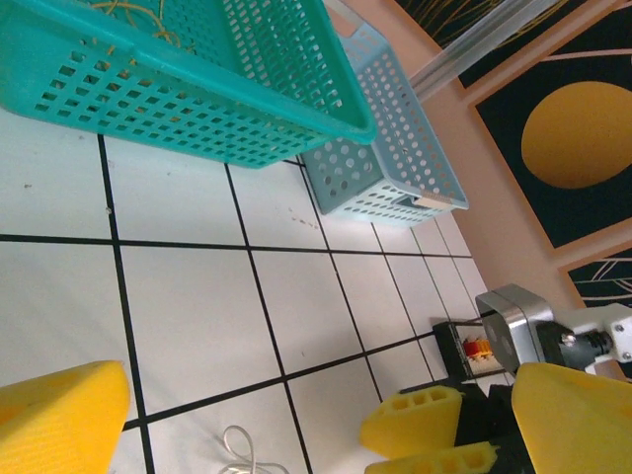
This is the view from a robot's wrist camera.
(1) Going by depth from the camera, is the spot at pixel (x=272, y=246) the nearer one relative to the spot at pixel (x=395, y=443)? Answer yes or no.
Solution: no
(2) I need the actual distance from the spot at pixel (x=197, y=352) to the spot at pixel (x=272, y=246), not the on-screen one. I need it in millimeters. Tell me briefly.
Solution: Somewhere around 114 millimeters.
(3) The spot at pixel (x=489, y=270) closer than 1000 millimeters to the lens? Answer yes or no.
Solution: yes
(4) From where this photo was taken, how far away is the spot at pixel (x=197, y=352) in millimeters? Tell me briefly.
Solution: It's roughly 234 millimeters from the lens.
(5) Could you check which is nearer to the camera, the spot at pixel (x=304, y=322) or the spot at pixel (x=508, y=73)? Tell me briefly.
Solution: The spot at pixel (x=304, y=322), by the look of it.
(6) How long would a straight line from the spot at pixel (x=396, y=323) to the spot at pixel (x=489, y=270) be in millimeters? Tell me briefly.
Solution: ~395 millimeters
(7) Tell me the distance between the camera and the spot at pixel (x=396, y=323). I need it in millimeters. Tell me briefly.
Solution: Roughly 404 millimeters from the viewpoint.
